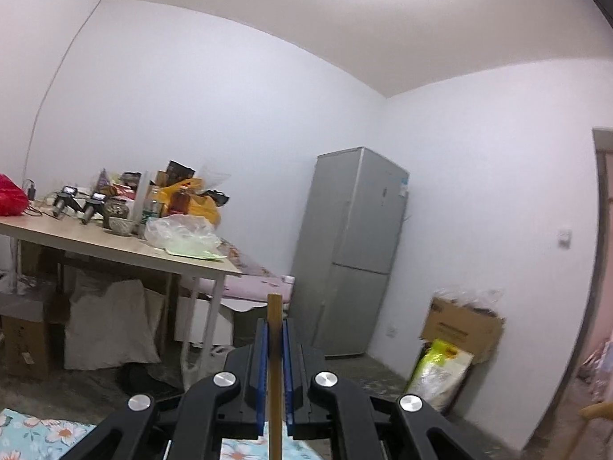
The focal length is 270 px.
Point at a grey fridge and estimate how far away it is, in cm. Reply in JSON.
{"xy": [350, 253], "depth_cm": 193.1}
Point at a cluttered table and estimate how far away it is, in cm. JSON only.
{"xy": [95, 240], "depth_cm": 77.2}
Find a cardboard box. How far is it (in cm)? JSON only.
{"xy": [460, 328], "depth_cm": 129.2}
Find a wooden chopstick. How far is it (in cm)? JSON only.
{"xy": [274, 422], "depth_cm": 11.0}
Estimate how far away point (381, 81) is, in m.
2.40
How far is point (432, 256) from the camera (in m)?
1.88
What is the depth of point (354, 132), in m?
2.48
